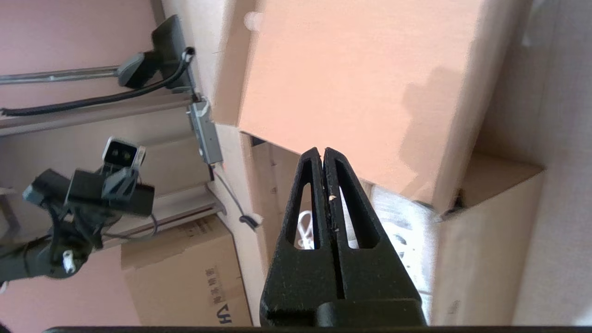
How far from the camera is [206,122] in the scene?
3.458 ft

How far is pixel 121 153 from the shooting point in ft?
1.705

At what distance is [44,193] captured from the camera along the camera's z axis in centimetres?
48.1

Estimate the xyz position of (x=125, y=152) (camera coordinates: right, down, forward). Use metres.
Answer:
(-0.303, -0.028, 0.524)

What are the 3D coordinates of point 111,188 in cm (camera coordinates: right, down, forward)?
(-30.3, 3.3, 48.4)

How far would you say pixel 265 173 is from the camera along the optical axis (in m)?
0.486

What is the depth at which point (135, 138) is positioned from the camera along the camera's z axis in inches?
44.63

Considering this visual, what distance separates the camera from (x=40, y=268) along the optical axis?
494 mm

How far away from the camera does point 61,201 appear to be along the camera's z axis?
1.592 feet

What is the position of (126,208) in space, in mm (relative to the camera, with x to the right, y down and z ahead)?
(-286, 67, 499)

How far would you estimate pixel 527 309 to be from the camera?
0.281 m

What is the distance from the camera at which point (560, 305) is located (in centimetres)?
25.4
